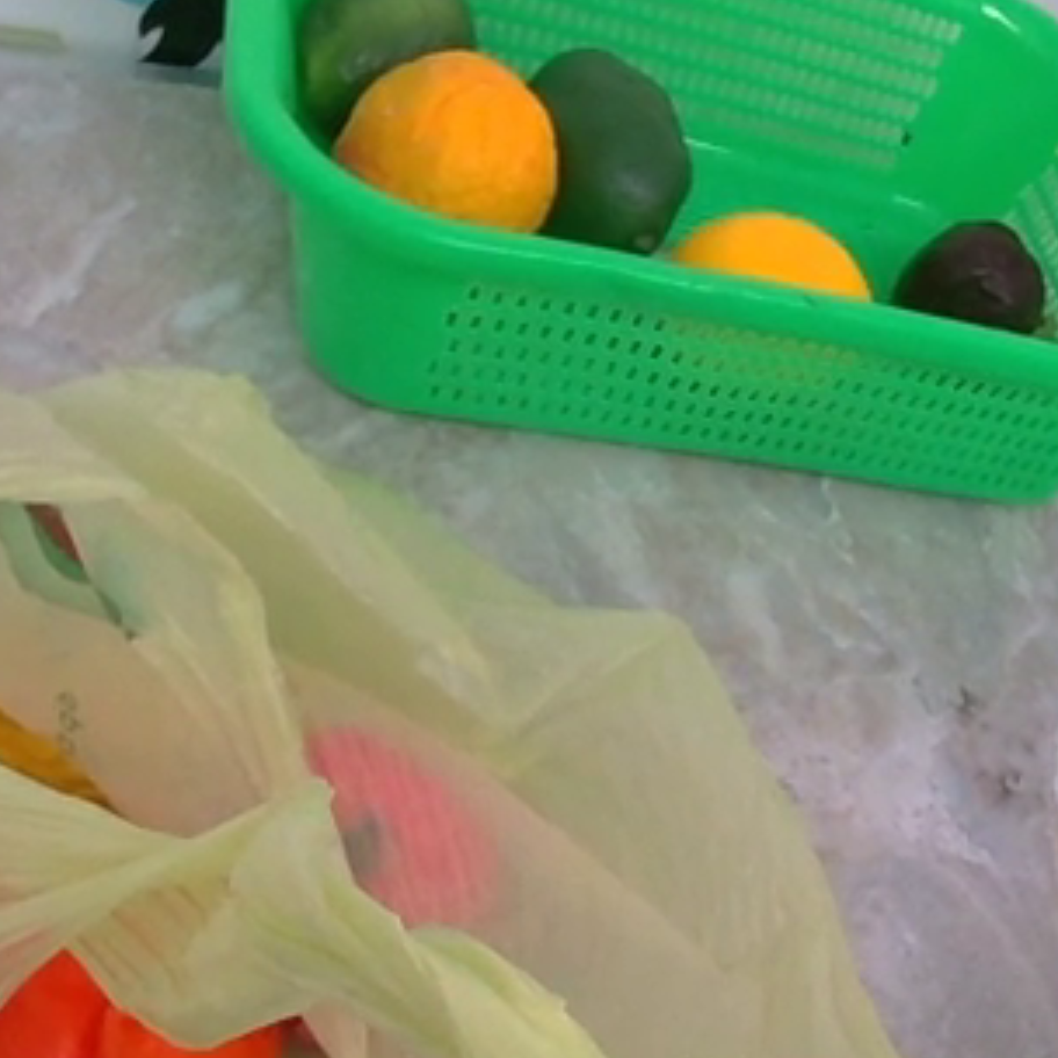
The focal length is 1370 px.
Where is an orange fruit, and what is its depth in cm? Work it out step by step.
Position in the image: (450, 133)
Edges: (370, 91), (553, 182)
Apparent size = √((553 − 370)² + (182 − 91)²) = 204 px
Real size ≈ 6.7 cm
Depth = focal length × real size ÷ apparent size = 1370 × 6.7 ÷ 204 = 45.0 cm
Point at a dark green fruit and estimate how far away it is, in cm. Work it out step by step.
Position in the image: (979, 276)
Edges: (916, 258), (1042, 284)
Apparent size = √((1042 − 916)² + (284 − 258)²) = 129 px
Real size ≈ 5.1 cm
Depth = focal length × real size ÷ apparent size = 1370 × 5.1 ÷ 129 = 54.2 cm
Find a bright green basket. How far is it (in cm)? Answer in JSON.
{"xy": [868, 92], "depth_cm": 60.8}
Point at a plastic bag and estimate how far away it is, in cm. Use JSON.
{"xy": [645, 917], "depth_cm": 31.8}
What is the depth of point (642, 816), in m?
0.335
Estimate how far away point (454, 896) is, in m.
0.301
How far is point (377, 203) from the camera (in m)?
0.357
